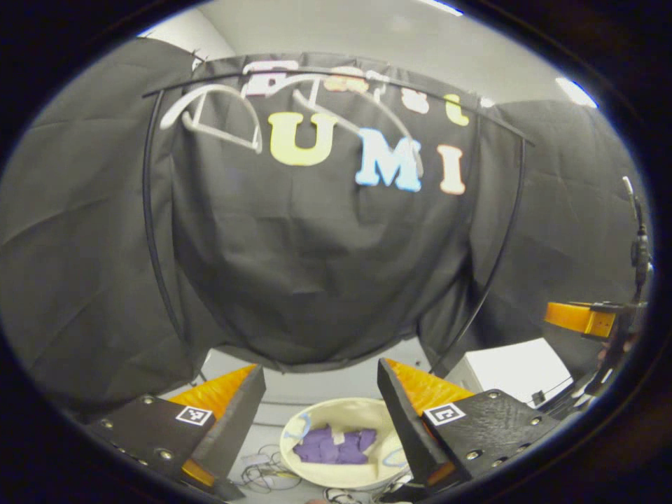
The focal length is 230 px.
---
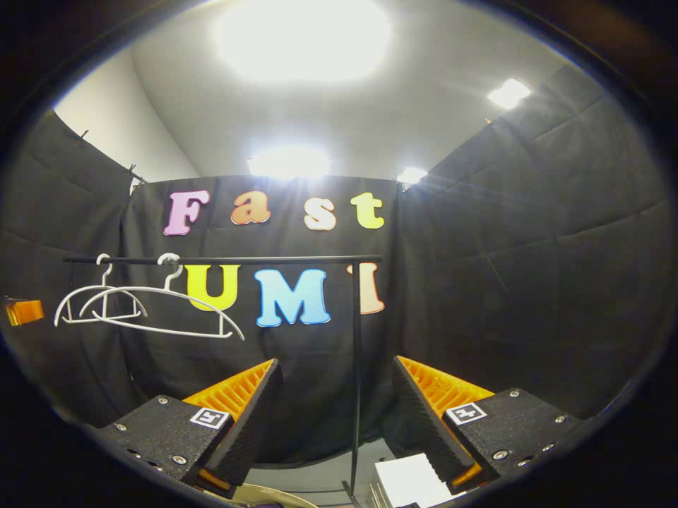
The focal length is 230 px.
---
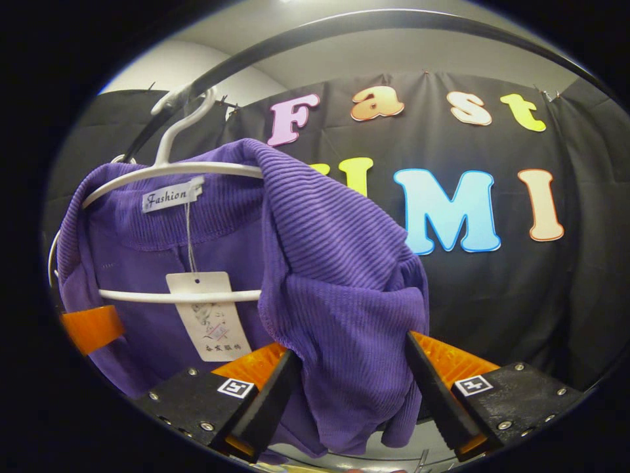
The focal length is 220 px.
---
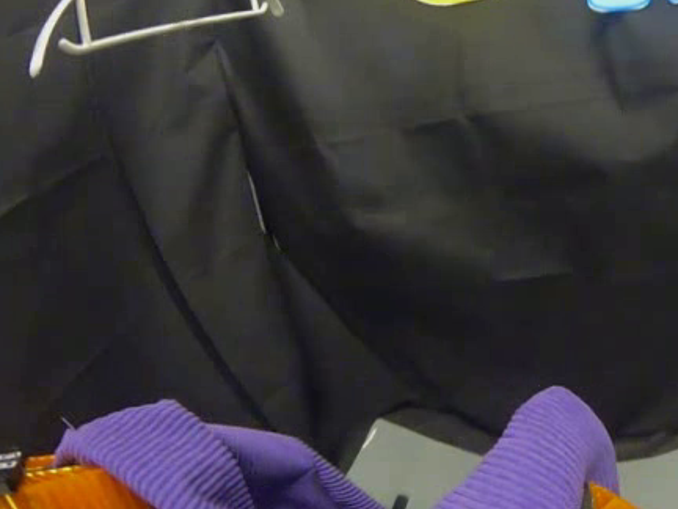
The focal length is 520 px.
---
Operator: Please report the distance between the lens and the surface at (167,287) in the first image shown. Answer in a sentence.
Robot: Looking through the camera, the surface at (167,287) in the first image shown is about 795 millimetres away.
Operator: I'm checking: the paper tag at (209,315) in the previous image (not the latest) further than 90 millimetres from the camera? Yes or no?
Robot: Yes.
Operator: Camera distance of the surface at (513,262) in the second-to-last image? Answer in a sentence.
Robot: The distance from the camera to the surface at (513,262) in the second-to-last image is 490 millimetres.
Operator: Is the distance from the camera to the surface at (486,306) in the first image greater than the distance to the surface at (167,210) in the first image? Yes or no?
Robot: Yes.
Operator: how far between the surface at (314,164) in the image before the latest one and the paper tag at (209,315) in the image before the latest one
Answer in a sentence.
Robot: The vector from the surface at (314,164) in the image before the latest one to the paper tag at (209,315) in the image before the latest one has a length of 846 millimetres.
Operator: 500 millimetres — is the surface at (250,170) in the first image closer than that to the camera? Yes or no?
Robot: No.
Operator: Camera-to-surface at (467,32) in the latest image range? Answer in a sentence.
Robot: The depth of the surface at (467,32) in the latest image is 899 millimetres.
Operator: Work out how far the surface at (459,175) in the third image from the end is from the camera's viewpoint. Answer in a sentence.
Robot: From the lens, the surface at (459,175) in the third image from the end is about 869 millimetres away.
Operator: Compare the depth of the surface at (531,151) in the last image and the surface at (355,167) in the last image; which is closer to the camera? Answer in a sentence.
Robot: Of the surface at (531,151) in the last image and the surface at (355,167) in the last image, the lower depth value goes to the surface at (531,151) in the last image.
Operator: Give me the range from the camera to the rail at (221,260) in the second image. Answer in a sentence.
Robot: Relative to the camera, the rail at (221,260) in the second image sits at a depth of 438 millimetres.
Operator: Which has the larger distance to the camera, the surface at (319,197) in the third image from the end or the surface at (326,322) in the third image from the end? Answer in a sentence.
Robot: Of the two, the surface at (319,197) in the third image from the end and the surface at (326,322) in the third image from the end, the farther is the surface at (319,197) in the third image from the end.
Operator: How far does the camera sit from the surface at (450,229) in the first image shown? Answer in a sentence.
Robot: Measured from the camera, the surface at (450,229) in the first image shown is 1188 millimetres away.
